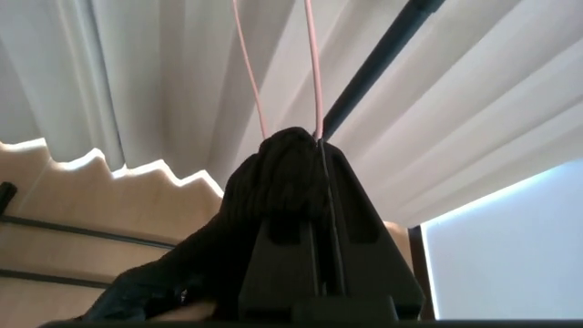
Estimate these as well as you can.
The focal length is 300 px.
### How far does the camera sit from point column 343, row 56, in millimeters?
726 millimeters.

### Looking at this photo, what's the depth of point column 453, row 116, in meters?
0.84 meters.

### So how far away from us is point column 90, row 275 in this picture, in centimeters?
101 centimeters.

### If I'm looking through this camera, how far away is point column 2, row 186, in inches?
40 inches.

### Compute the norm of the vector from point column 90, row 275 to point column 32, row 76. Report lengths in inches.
26 inches.

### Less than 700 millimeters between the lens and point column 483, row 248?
No.

